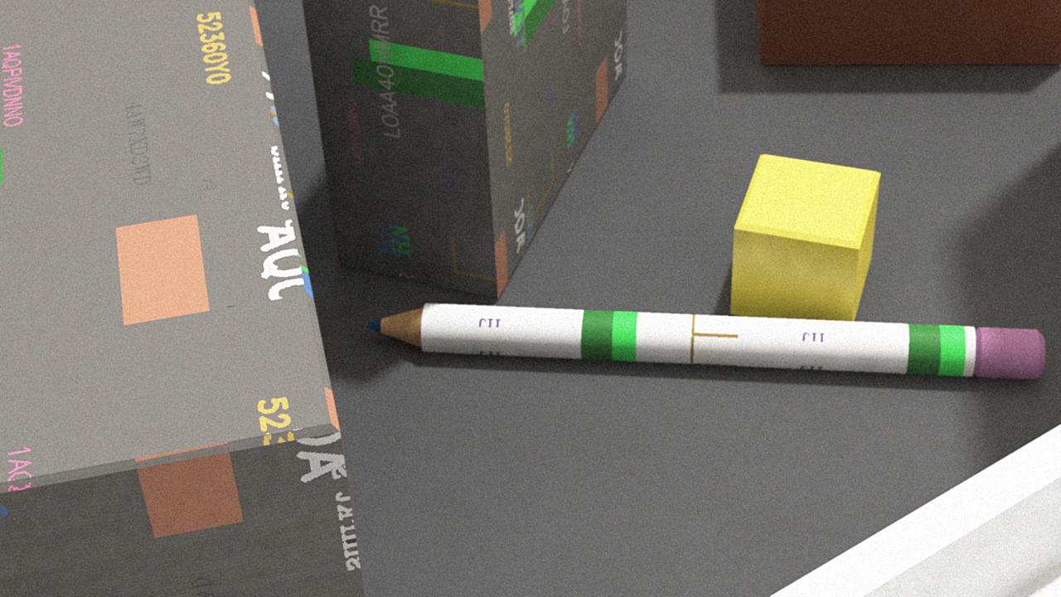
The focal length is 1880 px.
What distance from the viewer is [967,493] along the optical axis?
258 millimetres

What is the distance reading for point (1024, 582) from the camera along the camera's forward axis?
272 millimetres

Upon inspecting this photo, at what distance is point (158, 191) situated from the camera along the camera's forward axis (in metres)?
0.240

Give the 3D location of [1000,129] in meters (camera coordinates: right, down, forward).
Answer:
(0.090, -0.032, 0.360)

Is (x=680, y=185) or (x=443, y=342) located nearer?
(x=443, y=342)

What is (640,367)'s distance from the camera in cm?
31.5

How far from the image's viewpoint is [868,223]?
12.35 inches

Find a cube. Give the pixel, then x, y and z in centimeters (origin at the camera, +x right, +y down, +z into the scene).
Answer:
[803, 240], at (4.5, -0.9, 30.7)

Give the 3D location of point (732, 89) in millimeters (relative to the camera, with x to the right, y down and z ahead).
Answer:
(40, -41, 374)

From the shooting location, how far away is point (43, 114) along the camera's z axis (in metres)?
0.253

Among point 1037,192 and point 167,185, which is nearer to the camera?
point 167,185

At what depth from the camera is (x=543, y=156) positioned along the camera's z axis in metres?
0.336

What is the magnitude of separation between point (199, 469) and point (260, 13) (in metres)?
0.211

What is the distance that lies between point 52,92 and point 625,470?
0.105 metres

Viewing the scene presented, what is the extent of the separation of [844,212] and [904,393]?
0.031 metres

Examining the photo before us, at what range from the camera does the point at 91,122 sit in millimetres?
252

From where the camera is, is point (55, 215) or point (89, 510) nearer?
point (89, 510)

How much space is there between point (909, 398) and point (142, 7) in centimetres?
13.6
